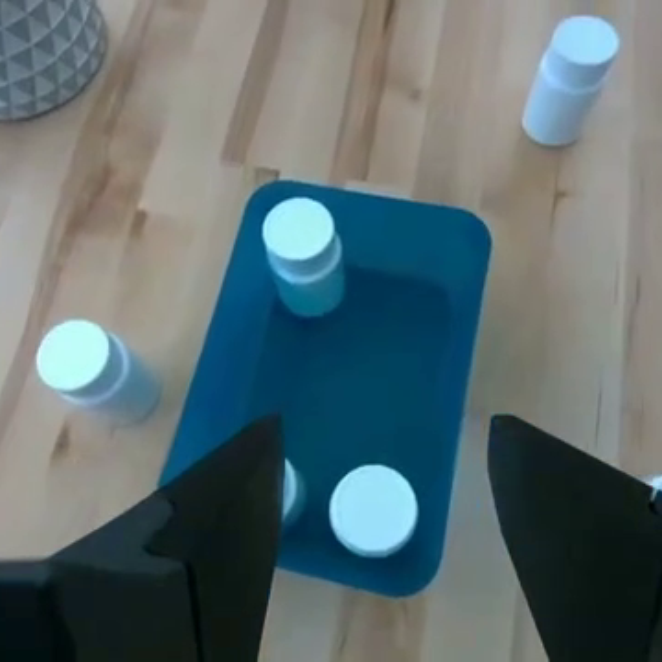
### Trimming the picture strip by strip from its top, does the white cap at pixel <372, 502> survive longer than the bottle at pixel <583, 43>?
yes

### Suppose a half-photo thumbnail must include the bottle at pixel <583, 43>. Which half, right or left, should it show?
right

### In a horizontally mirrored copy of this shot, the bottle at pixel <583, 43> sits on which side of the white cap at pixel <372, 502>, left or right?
left

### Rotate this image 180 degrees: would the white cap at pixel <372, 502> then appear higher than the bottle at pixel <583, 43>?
yes

